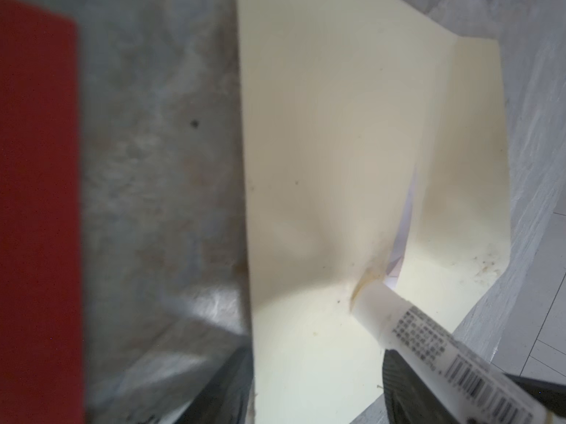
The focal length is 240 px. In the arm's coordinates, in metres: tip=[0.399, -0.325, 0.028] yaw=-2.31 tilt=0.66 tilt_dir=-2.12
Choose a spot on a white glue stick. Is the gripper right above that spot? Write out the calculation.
White glue stick: pixel (479, 395)
Where the gripper would land: (291, 333)
Offset right in the picture ~ 0.039 m
Offset up in the picture ~ -0.005 m
Picture right, in the arm's axes = (cos(yaw), sin(yaw)) = (cos(-2.31), sin(-2.31)) = (-0.674, -0.739)
Picture up, in the arm's axes = (-sin(yaw), cos(yaw)) = (0.739, -0.674)
Move = offset right * picture right + offset up * picture up = 0.039 * (-0.674, -0.739) + (-0.005) * (0.739, -0.674) = (-0.030, -0.025) m
Target = tip + move = (0.399, -0.325) + (-0.030, -0.025) = (0.369, -0.350) m
Length of the move = sqrt((-0.030)**2 + (-0.025)**2) = 0.039 m
Lined up (within 0.02 m)? 0.039 >= 0.02, so no
